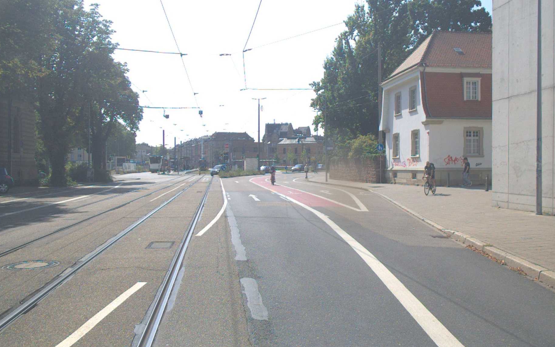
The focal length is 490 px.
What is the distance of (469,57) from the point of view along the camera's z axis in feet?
114

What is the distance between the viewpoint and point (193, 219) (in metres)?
13.6

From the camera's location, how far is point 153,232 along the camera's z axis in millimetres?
10869

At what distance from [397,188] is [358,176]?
53.6 ft

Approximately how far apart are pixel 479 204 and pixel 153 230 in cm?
1261

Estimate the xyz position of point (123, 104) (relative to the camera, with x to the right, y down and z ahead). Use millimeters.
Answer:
(-15265, -6531, 48762)

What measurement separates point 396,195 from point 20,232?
62.3ft

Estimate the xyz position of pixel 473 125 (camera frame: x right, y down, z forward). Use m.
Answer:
(13.46, -3.12, 33.37)

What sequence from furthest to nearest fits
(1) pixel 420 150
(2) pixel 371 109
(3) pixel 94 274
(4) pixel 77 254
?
(2) pixel 371 109 > (1) pixel 420 150 > (4) pixel 77 254 > (3) pixel 94 274

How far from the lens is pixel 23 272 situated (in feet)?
22.9

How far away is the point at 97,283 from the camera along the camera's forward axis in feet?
20.3

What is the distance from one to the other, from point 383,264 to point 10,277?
549 centimetres

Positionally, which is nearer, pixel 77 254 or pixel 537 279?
pixel 537 279

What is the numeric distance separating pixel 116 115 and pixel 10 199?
104 ft

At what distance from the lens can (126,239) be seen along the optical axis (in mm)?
9881

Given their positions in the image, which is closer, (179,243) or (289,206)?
(179,243)

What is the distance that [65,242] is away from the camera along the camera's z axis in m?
9.47

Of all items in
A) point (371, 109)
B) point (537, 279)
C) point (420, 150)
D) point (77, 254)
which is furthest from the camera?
point (371, 109)

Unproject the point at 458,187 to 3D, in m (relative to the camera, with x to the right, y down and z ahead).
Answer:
(10.65, 0.78, 28.53)

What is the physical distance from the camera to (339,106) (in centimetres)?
5397

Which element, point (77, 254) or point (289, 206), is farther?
point (289, 206)

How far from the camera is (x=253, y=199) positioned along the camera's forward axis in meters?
21.5

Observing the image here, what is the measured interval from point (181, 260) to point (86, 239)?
302cm
